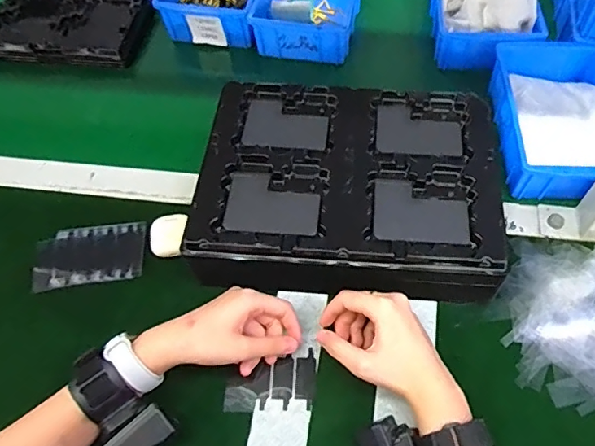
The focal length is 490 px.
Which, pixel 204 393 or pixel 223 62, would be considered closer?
pixel 204 393

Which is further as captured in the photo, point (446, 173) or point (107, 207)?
point (107, 207)

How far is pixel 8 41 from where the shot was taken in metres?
0.72

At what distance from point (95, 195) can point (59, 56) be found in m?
0.25

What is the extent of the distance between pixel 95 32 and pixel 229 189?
40.6 centimetres

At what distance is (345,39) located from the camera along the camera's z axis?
25.47 inches

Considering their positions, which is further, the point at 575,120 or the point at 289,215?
the point at 575,120

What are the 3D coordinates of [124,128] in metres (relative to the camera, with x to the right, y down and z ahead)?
(-0.284, -0.155, 0.833)

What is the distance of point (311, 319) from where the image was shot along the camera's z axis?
0.49 meters

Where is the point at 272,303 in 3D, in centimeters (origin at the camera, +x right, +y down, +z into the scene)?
(-2.3, 7.6, 46.2)

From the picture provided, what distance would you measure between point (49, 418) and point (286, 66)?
1.747 ft

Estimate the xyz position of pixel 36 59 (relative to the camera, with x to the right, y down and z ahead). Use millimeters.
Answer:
(-359, -226, 708)

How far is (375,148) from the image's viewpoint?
49.9 centimetres

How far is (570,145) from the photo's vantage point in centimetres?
56.3

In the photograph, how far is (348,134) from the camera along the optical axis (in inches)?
20.09

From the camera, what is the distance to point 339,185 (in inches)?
19.01

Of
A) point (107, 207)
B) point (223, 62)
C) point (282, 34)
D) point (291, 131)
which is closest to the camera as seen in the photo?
point (291, 131)

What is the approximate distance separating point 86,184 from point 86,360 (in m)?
0.25

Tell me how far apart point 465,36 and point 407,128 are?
0.20 m

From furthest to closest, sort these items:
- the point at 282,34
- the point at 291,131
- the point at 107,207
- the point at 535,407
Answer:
1. the point at 282,34
2. the point at 107,207
3. the point at 291,131
4. the point at 535,407

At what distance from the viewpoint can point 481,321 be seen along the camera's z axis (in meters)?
0.48

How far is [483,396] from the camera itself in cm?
44.1

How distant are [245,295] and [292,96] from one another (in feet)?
0.76
